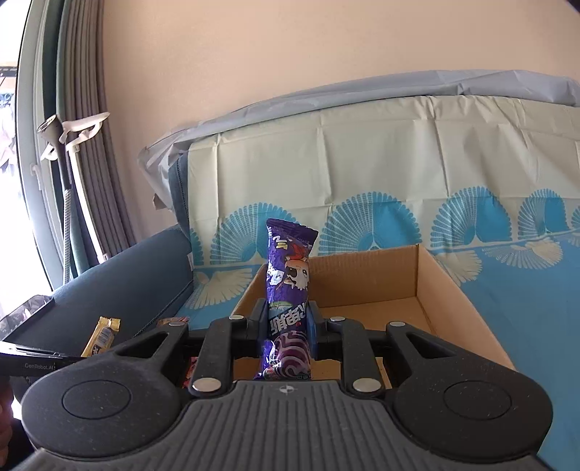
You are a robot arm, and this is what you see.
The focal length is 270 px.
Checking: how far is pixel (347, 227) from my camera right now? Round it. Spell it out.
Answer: sixty-seven centimetres
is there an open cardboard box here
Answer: yes
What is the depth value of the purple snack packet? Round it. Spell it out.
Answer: fourteen centimetres
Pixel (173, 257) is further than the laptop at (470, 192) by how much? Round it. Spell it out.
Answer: not in this picture
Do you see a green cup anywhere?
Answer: no
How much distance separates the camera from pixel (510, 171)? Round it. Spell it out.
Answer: fifty-six centimetres
